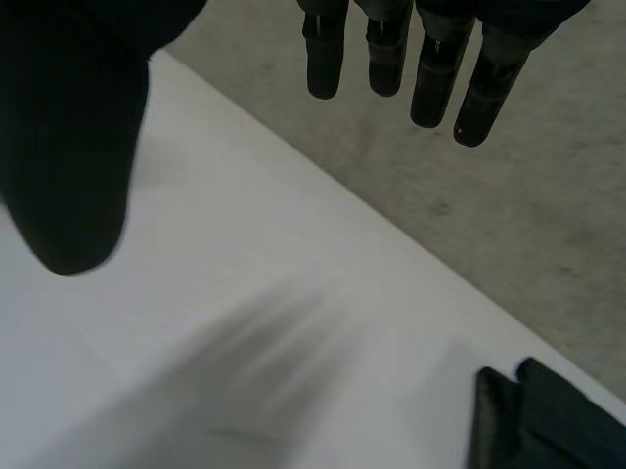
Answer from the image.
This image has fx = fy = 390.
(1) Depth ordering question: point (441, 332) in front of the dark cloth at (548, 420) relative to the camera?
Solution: No
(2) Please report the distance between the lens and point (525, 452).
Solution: 24.5 cm
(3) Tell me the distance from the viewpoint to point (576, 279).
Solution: 57.0 cm
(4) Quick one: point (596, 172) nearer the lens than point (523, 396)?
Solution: No
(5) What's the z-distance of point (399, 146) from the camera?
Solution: 65.6 cm
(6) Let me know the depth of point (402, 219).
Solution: 67.7 cm
